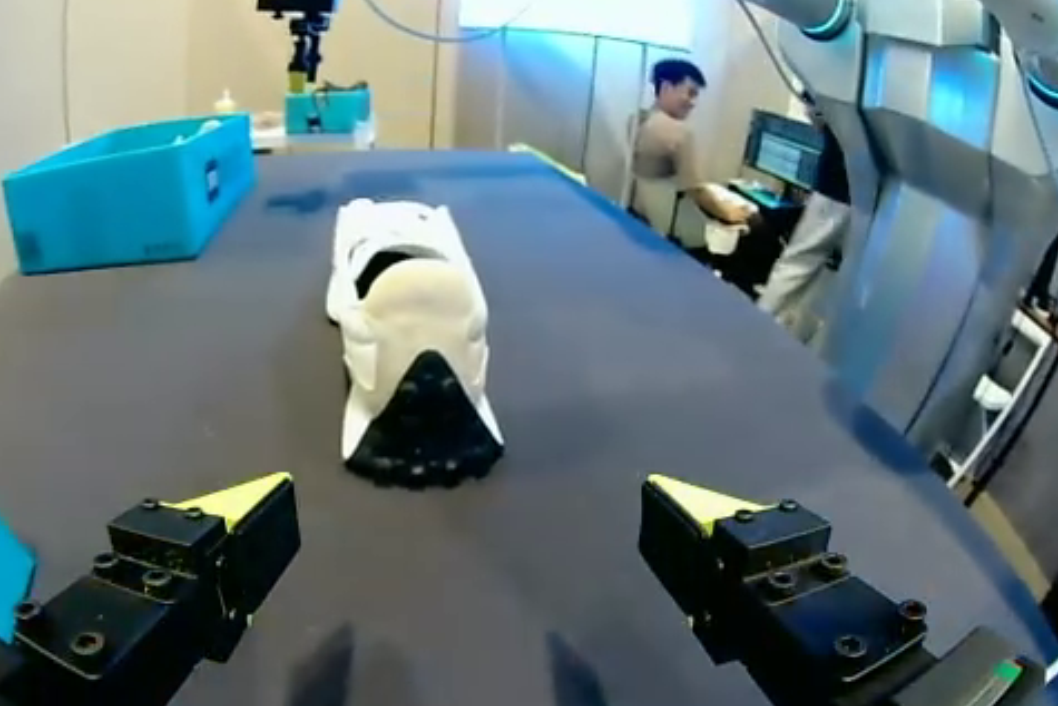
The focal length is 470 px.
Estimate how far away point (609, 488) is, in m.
0.25
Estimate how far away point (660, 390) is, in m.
0.34
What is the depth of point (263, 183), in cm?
80.0
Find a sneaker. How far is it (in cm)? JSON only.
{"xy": [406, 319], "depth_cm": 21.9}
